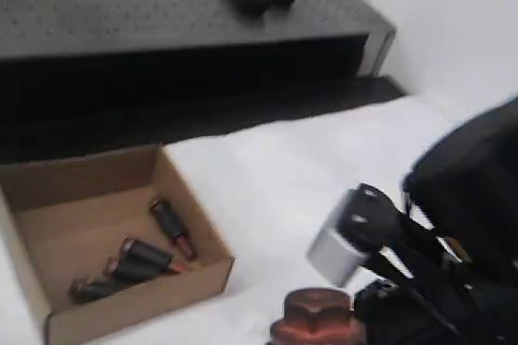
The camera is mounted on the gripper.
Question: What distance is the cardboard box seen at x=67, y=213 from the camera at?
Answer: 20.0 in

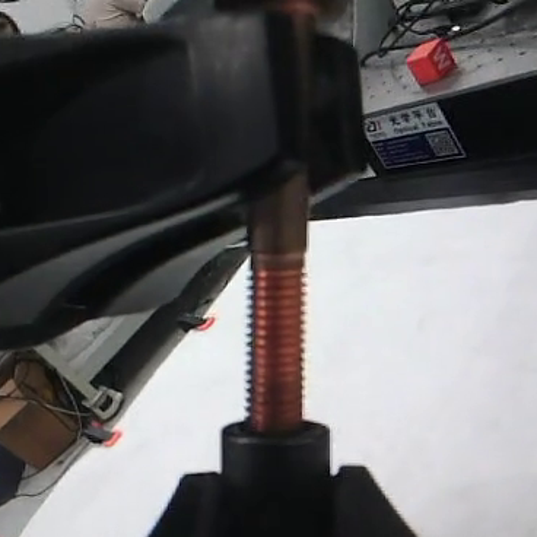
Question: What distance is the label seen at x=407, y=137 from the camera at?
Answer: 29.9 in

